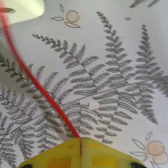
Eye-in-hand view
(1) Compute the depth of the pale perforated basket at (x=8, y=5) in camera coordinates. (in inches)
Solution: around 2.9 in
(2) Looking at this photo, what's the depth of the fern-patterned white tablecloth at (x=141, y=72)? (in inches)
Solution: around 3.9 in
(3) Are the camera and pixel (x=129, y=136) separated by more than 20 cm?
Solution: no
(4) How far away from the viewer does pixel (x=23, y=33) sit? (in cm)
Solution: around 10.2 cm
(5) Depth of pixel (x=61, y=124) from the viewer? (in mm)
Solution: around 107 mm
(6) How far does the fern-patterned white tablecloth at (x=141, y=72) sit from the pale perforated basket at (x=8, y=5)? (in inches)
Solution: around 3.2 in
